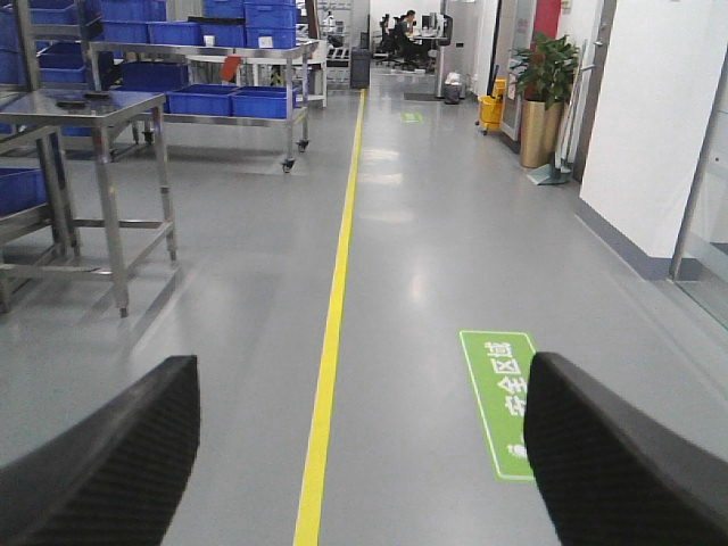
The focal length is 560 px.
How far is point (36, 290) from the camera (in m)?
2.383
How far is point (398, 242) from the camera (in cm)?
303.6
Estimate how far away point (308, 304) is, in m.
2.347
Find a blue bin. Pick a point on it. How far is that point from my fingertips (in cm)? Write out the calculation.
Where the fingertips would meet: at (364, 395), depth ≈ 12.0 cm
Blue bin: at (175, 33), depth ≈ 404.1 cm
Forward = object depth − fingertip depth = 404.1 − 12.0 = 392.1 cm
Right of the fingertips ≈ -134.3 cm
Down from the fingertips ≈ -161.2 cm
Straight-line distance = √(forward² + right² + down²) = √(392.1² + (-134.3)² + (-161.2)²) = 444.7 cm
